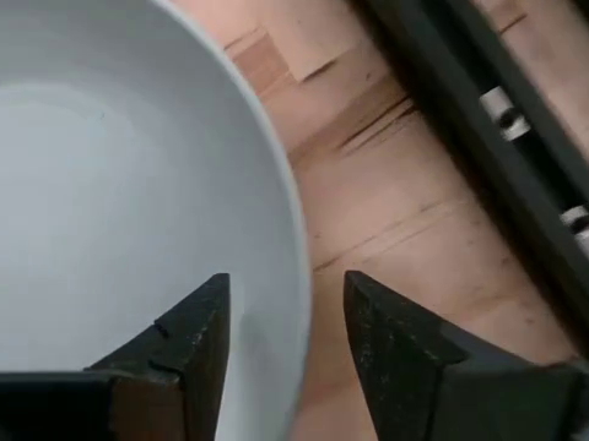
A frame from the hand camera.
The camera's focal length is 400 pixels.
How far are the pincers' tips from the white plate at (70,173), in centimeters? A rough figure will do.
8
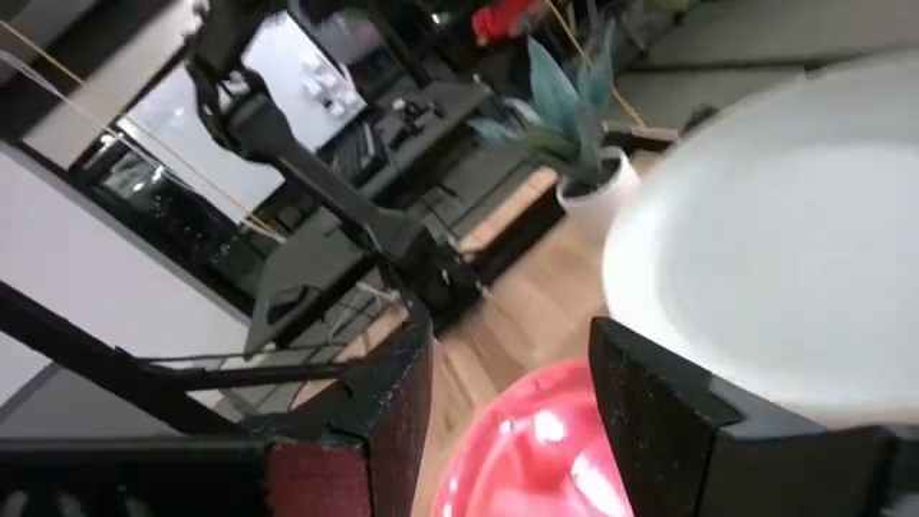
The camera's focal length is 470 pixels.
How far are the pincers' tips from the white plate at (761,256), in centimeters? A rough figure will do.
22
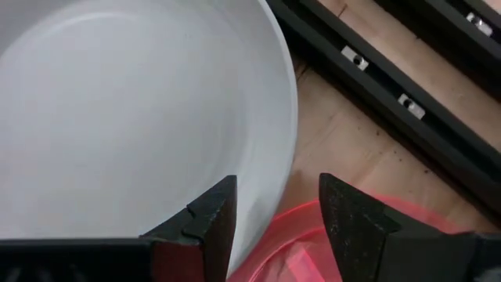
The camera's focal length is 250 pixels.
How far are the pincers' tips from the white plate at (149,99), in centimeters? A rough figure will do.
9
